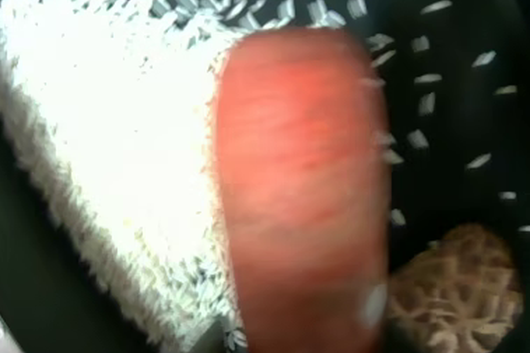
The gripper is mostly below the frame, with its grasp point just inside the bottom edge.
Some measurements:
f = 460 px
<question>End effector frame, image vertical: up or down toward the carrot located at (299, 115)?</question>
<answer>Up</answer>
